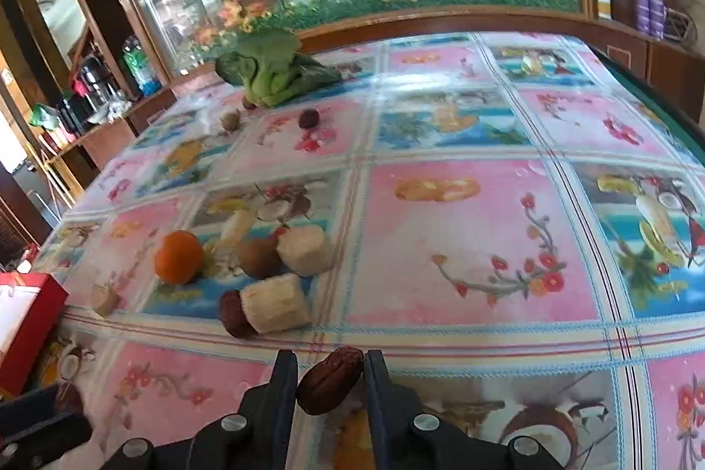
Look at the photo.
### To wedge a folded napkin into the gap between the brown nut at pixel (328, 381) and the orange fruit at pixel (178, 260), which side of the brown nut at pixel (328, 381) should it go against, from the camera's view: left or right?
left

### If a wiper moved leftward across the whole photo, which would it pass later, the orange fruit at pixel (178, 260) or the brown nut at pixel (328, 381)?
the orange fruit

